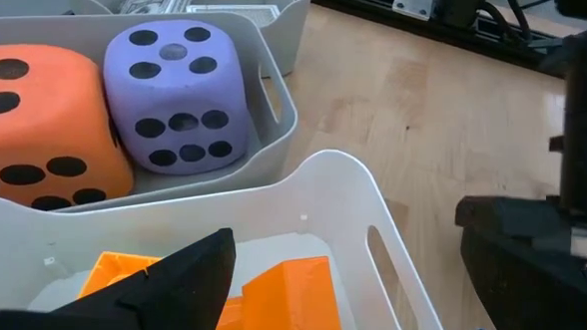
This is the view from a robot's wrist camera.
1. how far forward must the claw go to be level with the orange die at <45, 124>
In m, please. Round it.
0.06 m
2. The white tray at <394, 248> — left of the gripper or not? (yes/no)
No
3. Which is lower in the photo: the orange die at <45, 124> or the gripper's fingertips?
The gripper's fingertips
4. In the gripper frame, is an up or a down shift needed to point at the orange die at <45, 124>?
Up
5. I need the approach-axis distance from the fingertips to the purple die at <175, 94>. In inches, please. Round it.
4 in
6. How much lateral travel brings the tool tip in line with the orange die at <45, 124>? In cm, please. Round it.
Left: 14 cm
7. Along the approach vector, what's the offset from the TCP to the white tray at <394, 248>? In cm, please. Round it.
3 cm
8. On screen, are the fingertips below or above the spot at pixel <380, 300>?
Above
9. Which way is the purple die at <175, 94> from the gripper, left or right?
Left
